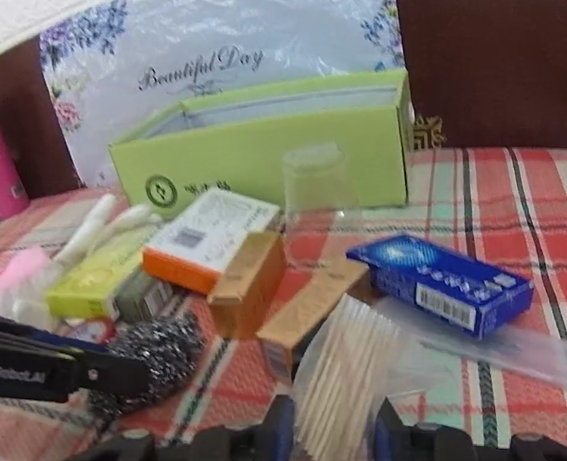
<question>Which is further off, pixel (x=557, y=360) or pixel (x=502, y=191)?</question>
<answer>Pixel (x=502, y=191) is farther.</answer>
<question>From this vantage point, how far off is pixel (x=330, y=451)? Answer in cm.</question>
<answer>Approximately 11.6 centimetres.</answer>
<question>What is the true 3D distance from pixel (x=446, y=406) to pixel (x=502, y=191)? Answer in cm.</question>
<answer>Just about 24.1 centimetres.</answer>
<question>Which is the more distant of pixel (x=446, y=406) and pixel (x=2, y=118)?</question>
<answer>Pixel (x=2, y=118) is the more distant one.</answer>
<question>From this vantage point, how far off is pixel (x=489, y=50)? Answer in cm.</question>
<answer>44.1 centimetres or so.</answer>
